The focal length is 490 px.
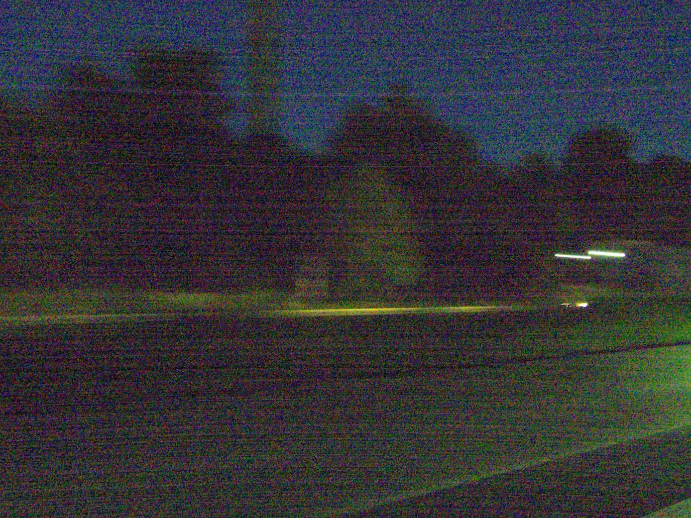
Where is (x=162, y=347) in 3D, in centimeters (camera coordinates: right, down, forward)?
(-126, 59, 340)

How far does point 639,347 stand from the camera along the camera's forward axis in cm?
540

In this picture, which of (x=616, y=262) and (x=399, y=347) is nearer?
(x=399, y=347)

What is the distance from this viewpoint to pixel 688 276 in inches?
1074

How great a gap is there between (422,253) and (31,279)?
23.9 m

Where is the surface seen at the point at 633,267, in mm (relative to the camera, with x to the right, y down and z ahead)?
(14658, 403, 24485)

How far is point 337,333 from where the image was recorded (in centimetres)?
378

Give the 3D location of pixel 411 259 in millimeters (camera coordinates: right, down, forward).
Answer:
(4095, -5, 30122)

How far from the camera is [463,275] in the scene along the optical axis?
34.8 meters

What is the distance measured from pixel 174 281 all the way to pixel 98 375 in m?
22.3

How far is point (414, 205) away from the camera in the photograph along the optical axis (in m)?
33.0

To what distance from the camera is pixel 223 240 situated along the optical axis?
26.4m

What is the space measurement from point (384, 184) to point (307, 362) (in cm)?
2743

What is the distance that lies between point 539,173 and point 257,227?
96.3ft

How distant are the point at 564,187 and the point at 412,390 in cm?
4676

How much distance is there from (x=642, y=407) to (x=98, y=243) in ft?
71.1

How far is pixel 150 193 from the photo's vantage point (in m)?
30.3

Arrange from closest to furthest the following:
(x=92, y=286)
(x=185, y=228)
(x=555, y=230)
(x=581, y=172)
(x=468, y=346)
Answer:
(x=468, y=346) < (x=92, y=286) < (x=185, y=228) < (x=555, y=230) < (x=581, y=172)

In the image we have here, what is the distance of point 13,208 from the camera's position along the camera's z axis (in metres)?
23.1

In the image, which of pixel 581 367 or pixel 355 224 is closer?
pixel 581 367

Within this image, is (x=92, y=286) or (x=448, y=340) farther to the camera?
(x=92, y=286)

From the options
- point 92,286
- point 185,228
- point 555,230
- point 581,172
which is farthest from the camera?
point 581,172

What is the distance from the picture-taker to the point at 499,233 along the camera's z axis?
36.2 m
